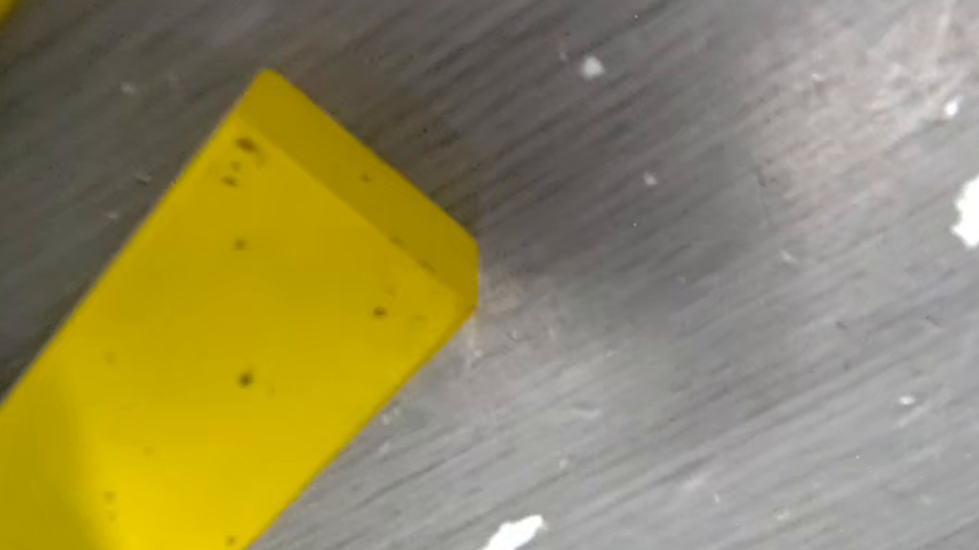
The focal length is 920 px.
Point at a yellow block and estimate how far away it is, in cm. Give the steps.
Position in the image: (294, 281)
Endpoints: (89, 292), (315, 472)
Size in the image = sqrt((315 - 89)**2 + (472 - 292)**2) = 289 px
Actual size ~ 2.9 cm
Depth = focal length * actual size / size in the image = 920 * 2.9 / 289 = 9.2 cm
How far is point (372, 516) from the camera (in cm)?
11.9
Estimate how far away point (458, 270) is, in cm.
9.3
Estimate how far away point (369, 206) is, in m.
0.089
